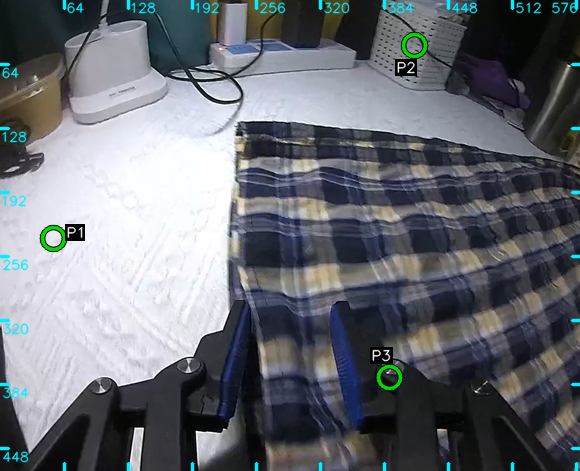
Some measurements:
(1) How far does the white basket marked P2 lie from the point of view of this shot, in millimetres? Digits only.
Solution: 322
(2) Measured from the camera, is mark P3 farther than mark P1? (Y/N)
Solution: N.
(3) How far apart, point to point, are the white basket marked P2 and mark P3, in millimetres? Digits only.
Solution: 416
